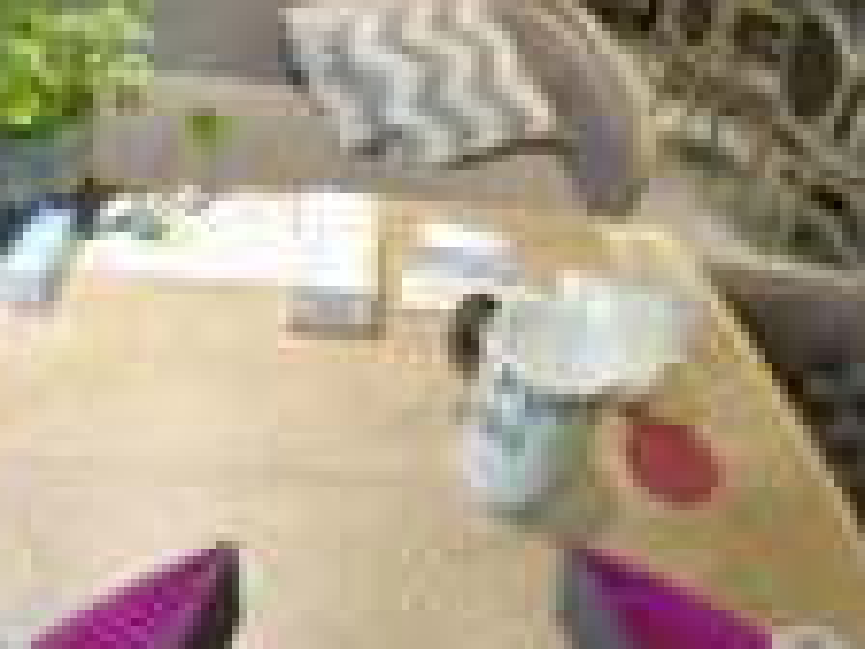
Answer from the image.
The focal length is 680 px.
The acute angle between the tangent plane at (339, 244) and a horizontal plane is 1 degree.
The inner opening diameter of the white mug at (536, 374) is 8.4 centimetres.
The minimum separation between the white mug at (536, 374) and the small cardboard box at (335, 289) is 7.8 centimetres.
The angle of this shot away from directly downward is 50 degrees.
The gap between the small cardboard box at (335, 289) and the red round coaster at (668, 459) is 23.1 centimetres.
